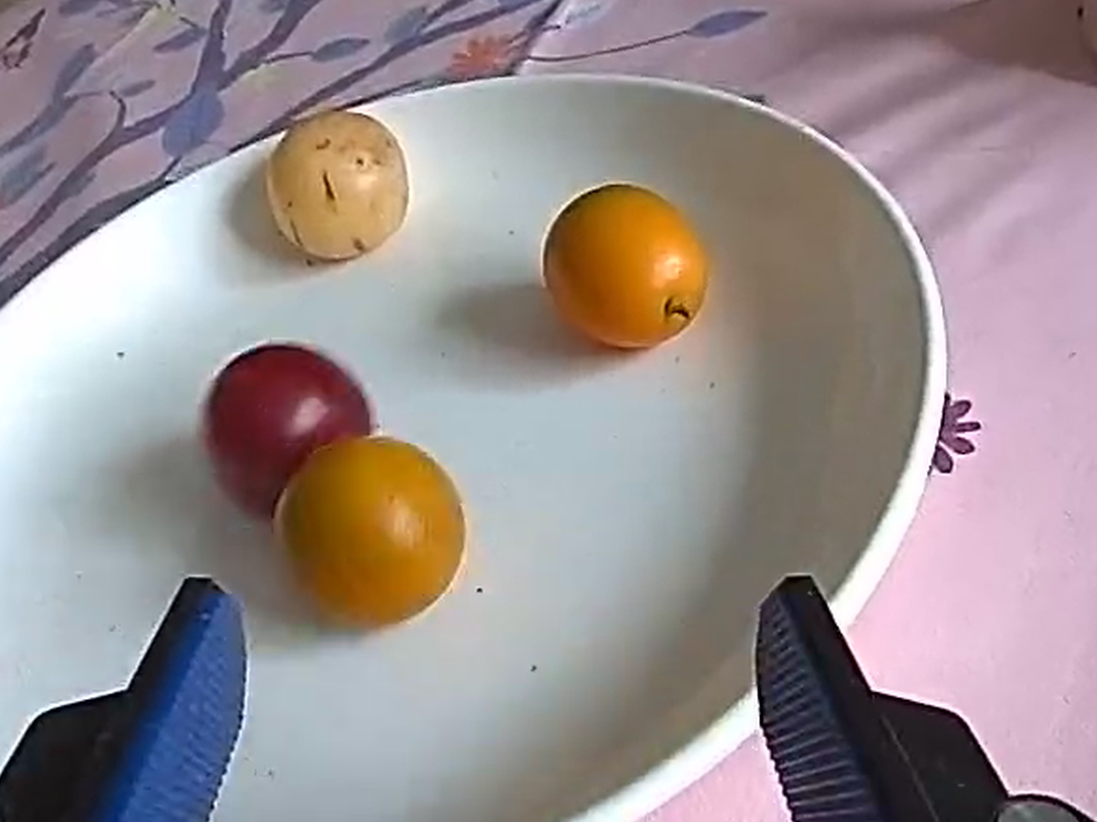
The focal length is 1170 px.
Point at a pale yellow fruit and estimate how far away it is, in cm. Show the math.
Location: (334, 187)
Endpoints: (314, 115), (361, 256)
Size in pixels = √((361 − 314)² + (256 − 115)²) = 149 px
Physical size ≈ 4.3 cm
Depth = focal length × physical size ÷ size in pixels = 1170 × 4.3 ÷ 149 = 33.8 cm
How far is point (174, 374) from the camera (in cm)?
32.3
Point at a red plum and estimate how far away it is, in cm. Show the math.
Location: (278, 423)
Endpoints: (215, 469), (336, 364)
Size in pixels = √((336 − 215)² + (469 − 364)²) = 160 px
Physical size ≈ 3.6 cm
Depth = focal length × physical size ÷ size in pixels = 1170 × 3.6 ÷ 160 = 26.3 cm
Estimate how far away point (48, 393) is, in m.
0.317
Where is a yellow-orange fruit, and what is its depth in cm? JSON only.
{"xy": [372, 530], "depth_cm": 21.7}
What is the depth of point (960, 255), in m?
0.278
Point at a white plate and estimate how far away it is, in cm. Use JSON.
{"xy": [745, 536], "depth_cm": 22.2}
